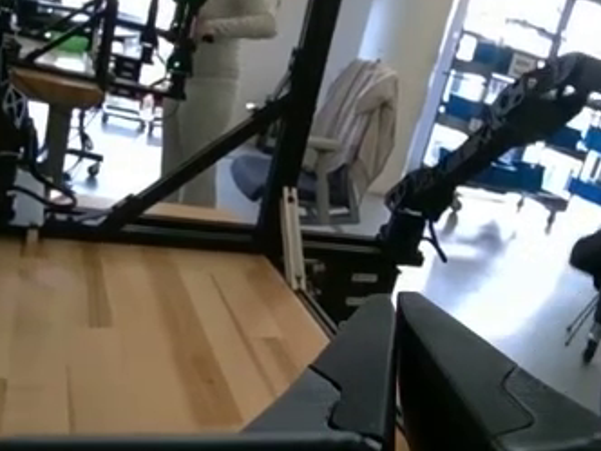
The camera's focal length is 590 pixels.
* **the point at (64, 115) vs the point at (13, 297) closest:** The point at (13, 297).
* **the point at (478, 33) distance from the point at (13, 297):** 490.2 centimetres.
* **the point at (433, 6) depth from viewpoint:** 434.5 centimetres.
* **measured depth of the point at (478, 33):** 483.4 centimetres.
